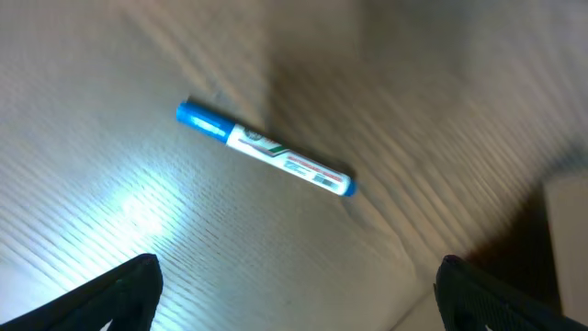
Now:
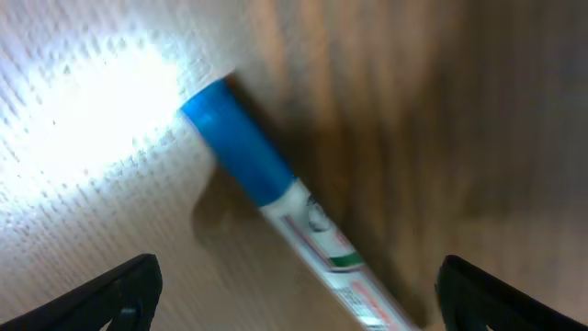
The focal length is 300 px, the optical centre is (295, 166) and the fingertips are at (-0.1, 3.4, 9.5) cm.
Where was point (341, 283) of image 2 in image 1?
[283, 160]
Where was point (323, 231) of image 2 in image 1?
[259, 139]
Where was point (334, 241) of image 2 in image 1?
[267, 142]
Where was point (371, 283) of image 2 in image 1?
[299, 156]
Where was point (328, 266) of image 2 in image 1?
[269, 154]
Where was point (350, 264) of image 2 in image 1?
[281, 150]
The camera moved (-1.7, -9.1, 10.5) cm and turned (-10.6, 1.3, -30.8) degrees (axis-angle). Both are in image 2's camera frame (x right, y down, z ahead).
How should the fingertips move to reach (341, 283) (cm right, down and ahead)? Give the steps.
Same point in image 1: (283, 160)
Lens distortion: small
Corrected for the turn = (283, 160) rotated by (10.6, -1.3, 30.8) degrees = (296, 99)
Disparity in y = 99 − 283 = -184 px
Pixels from centre = 99 − 166 = -67 px
Depth = (focal length × move down − pixels from centre × move ahead) / disparity = (300 × (-9.1) − (-67) × 10.5) / (-184) = (-2730 − (-703.5)) / (-184) = -2026.5 / (-184) = 11.0 cm
Right of the camera = (x − centre x) × depth / focal length = (341 − 295) × 11.0 / 300 = 1.7 cm
Down from the camera = (y − centre y) × depth / focal length = (283 − 166) × 11.0 / 300 = 4.3 cm
Offset = (right, down, depth) − fingertips = (1.7, 4.3, 11.0) − (-0.1, 3.4, 9.5) = (1.8, 0.9, 1.5) cm
If I closed now, would that point be between the fingertips? maybe
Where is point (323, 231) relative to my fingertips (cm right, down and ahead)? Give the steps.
Same point in image 1: (259, 139)
Lens distortion: small
Corrected for the turn = (259, 139) rotated by (10.6, -1.3, 30.8) degrees = (286, 67)
Disparity in y = 67 − 231 = -164 px
Pixels from centre = 67 − 166 = -99 px
Depth = (focal length × move down − pixels from centre × move ahead) / disparity = (300 × (-9.1) − (-99) × 10.5) / (-164) = (-2730 − (-1039.5)) / (-164) = -1690.5 / (-164) = 10.3 cm
Right of the camera = (x − centre x) × depth / focal length = (323 − 295) × 10.3 / 300 = 1.0 cm
Down from the camera = (y − centre y) × depth / focal length = (231 − 166) × 10.3 / 300 = 2.2 cm
Offset = (right, down, depth) − fingertips = (1.0, 2.2, 10.3) − (-0.1, 3.4, 9.5) = (1.1, -1.2, 0.8) cm
If I closed now, would that point be between the fingertips? maybe
